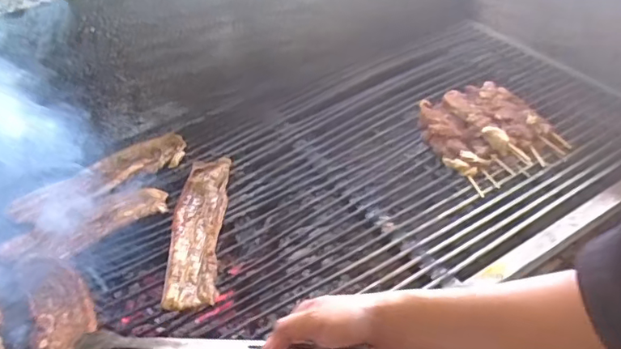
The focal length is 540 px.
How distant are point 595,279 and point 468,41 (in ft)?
2.573

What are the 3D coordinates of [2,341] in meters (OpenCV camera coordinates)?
(-0.368, 0.199, 0.635)

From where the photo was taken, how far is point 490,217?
0.750 metres

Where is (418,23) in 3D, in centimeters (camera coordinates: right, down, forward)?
(22.6, -31.5, 111.4)

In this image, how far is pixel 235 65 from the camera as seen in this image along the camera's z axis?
0.974 meters

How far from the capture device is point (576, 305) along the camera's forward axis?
0.449m

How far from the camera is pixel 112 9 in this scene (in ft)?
2.626

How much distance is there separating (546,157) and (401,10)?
43.9cm

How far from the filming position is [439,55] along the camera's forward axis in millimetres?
1072

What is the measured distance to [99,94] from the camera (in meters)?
0.871

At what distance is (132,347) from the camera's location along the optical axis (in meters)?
0.573

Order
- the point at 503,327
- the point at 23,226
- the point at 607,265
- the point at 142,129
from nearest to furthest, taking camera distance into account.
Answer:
the point at 607,265 → the point at 503,327 → the point at 23,226 → the point at 142,129

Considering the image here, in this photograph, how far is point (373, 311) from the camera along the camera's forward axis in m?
0.497

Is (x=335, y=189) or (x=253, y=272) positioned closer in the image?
(x=253, y=272)

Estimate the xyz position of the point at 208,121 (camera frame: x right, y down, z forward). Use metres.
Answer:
(-0.182, -0.095, 0.951)

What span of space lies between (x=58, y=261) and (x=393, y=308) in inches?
18.00

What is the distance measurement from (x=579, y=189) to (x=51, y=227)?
2.481ft

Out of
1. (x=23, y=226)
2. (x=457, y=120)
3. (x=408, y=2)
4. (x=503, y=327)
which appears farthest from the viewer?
(x=408, y=2)

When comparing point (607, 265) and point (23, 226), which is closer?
point (607, 265)

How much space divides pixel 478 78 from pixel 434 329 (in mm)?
661

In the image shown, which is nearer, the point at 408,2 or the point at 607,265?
the point at 607,265

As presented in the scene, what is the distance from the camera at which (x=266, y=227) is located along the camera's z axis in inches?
30.44

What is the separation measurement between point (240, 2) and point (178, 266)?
0.474m
